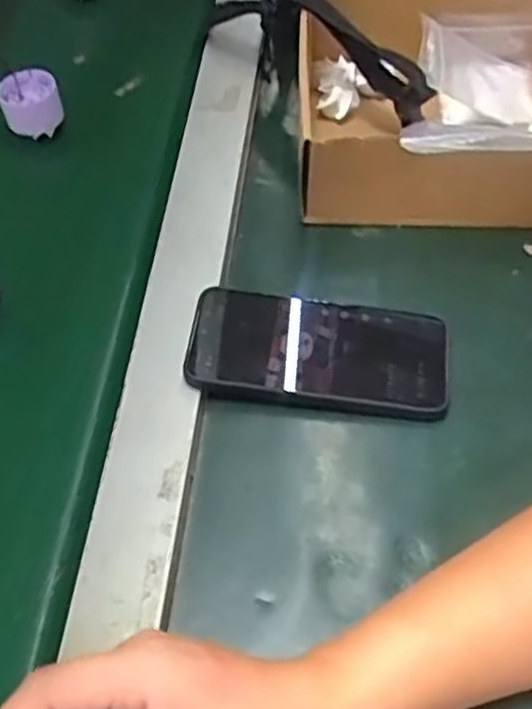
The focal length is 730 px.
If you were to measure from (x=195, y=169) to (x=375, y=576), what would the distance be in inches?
13.50

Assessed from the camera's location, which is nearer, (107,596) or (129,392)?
(107,596)

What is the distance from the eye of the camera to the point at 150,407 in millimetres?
450

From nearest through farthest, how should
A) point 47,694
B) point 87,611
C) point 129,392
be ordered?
1. point 47,694
2. point 87,611
3. point 129,392

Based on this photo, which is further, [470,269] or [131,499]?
[470,269]

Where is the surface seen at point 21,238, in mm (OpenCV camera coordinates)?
(-198, -93, 603)

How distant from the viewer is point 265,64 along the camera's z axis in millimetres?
655

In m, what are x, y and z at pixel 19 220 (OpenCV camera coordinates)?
(-0.200, -0.107, 0.604)

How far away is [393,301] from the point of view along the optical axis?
497 mm

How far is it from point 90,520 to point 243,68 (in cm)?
42.0

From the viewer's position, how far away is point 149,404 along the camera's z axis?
0.452 m

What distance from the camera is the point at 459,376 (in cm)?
46.4

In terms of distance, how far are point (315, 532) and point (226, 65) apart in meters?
0.429

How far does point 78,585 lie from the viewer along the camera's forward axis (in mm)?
385

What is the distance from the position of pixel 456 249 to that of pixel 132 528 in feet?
0.992

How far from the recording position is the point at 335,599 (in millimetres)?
381

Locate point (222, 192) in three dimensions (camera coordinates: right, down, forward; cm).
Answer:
(-3.2, -11.8, 55.7)

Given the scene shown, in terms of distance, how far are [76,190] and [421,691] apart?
0.477 m

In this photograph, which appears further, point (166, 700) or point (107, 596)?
point (107, 596)

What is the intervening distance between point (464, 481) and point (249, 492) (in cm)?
12.6

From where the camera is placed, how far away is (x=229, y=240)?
53.2 cm

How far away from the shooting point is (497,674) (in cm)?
31.9

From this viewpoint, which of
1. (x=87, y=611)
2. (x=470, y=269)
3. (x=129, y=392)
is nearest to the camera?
(x=87, y=611)
